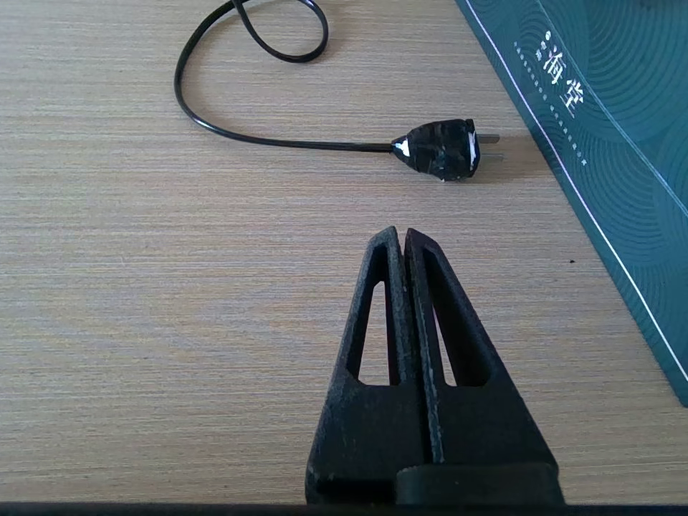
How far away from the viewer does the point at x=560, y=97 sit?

8.9 in.

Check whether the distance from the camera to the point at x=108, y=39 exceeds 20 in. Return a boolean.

False

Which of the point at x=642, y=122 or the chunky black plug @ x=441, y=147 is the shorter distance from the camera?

The point at x=642, y=122.

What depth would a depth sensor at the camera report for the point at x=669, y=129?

6.8 in.

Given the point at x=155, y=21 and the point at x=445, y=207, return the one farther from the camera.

The point at x=155, y=21.

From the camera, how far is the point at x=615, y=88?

7.6 in.

